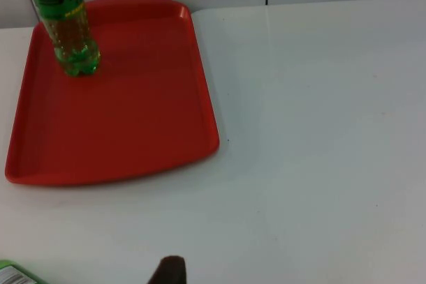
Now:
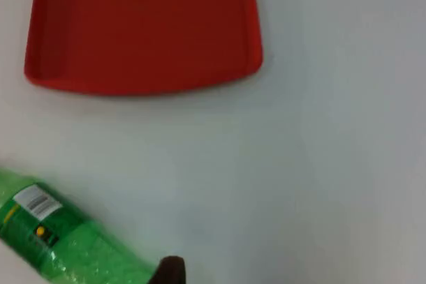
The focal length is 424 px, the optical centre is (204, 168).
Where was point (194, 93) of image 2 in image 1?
[161, 176]
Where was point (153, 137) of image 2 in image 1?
[126, 217]
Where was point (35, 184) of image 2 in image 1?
[9, 266]
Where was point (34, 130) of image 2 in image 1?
[12, 223]
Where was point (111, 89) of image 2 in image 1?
[85, 178]
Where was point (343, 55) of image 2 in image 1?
[289, 134]
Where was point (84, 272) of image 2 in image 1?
out of view
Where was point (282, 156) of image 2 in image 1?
[246, 222]
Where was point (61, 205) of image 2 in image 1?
[35, 282]
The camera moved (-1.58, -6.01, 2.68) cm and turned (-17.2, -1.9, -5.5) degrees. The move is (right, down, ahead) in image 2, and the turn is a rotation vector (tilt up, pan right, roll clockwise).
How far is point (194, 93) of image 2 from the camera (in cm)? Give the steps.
In image 1: (161, 176)
Lens distortion: small
Without the rotation = (161, 176) rotated by (17.2, 1.9, 5.5) degrees = (179, 42)
Shift in y = 42 - 93 = -51 px
Pixels from centre = 42 - 168 = -126 px
Depth = (focal length × move down - pixels from centre × move ahead) / shift = (424 × (-6.01) - (-126) × 2.68) / (-51) = (-2548.24 - (-337.68)) / (-51) = -2210.56 / (-51) = 43.3 cm
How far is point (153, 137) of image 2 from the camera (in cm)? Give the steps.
In image 1: (126, 217)
Lens distortion: small
Without the rotation = (126, 217) rotated by (17.2, 1.9, 5.5) degrees = (141, 82)
Shift in y = 82 - 137 = -55 px
Pixels from centre = 82 - 168 = -86 px
Depth = (focal length × move down - pixels from centre × move ahead) / shift = (424 × (-6.01) - (-86) × 2.68) / (-55) = (-2548.24 - (-230.48)) / (-55) = -2317.76 / (-55) = 42.1 cm
